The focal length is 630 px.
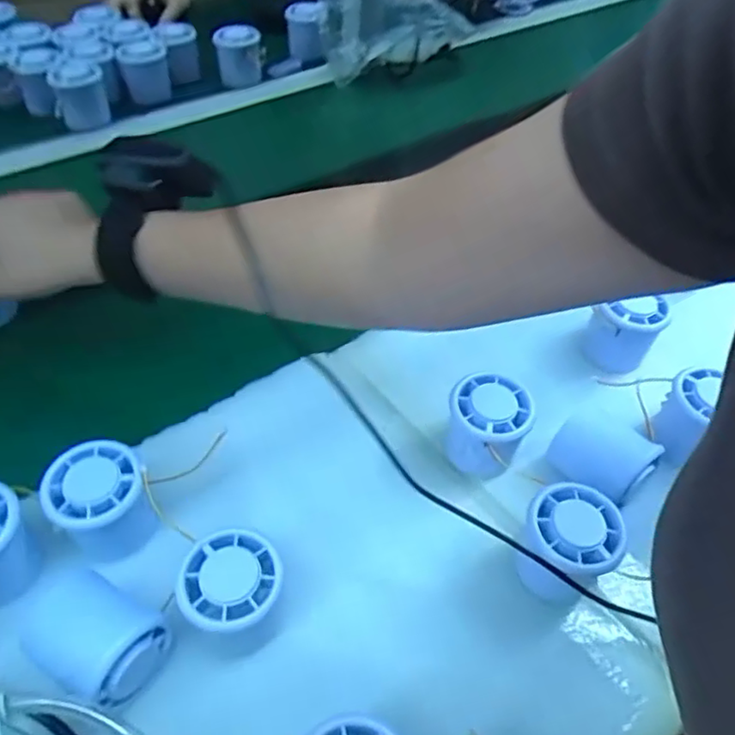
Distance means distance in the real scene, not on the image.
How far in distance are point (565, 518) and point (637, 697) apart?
0.107m

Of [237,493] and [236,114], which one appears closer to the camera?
[237,493]

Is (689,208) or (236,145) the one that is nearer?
(689,208)

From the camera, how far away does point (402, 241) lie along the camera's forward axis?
298 mm

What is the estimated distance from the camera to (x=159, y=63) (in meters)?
0.765

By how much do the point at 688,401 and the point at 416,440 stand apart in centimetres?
18.9

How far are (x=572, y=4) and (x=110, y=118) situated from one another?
0.797 meters

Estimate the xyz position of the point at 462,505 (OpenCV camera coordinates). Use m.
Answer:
(0.066, 0.096, 0.436)

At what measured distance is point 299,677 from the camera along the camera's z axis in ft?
1.165

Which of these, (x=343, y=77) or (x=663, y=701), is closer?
(x=663, y=701)

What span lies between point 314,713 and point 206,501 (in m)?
0.147

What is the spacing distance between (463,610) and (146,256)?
0.927 feet

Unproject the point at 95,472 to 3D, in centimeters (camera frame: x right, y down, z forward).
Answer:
(-15.9, 6.2, 36.8)

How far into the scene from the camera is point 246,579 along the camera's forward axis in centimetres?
33.3

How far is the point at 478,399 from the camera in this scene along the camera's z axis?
0.417 metres

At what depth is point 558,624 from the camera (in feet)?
1.248

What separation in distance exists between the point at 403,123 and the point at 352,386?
0.621 meters

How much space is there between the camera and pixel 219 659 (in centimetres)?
35.2

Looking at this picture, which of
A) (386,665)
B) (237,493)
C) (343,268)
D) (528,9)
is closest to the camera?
(343,268)

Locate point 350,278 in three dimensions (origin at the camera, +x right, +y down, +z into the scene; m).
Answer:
(-0.009, -0.046, 0.326)

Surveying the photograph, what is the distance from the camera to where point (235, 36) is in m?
0.772

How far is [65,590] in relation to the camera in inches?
13.81

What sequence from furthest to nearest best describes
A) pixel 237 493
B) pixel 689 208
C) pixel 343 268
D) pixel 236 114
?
pixel 236 114, pixel 237 493, pixel 343 268, pixel 689 208
